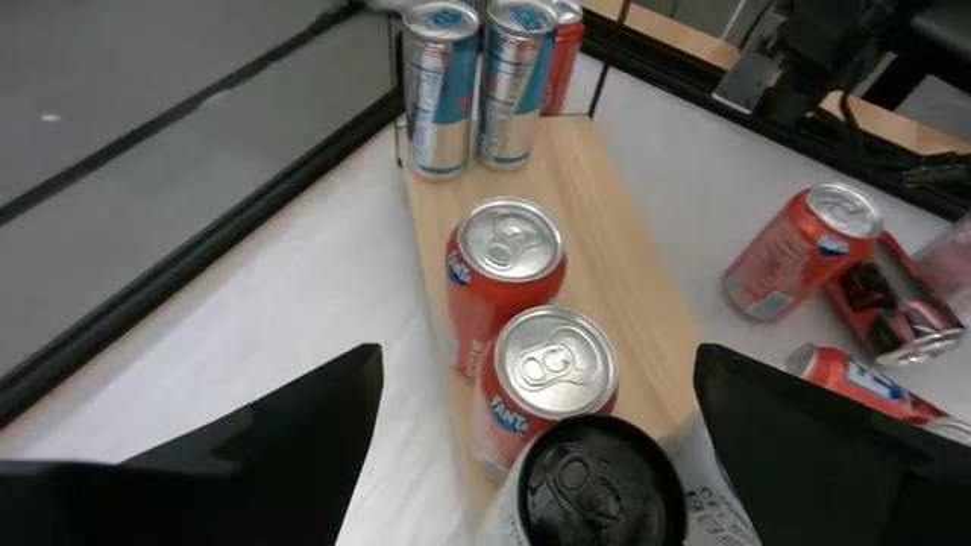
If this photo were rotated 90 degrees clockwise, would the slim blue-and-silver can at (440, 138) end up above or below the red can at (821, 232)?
above
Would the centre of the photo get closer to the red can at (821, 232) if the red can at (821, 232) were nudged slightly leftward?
yes
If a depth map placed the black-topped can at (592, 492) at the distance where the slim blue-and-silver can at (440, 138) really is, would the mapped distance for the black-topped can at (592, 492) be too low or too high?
too high
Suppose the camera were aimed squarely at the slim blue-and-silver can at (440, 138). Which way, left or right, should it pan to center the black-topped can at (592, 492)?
right
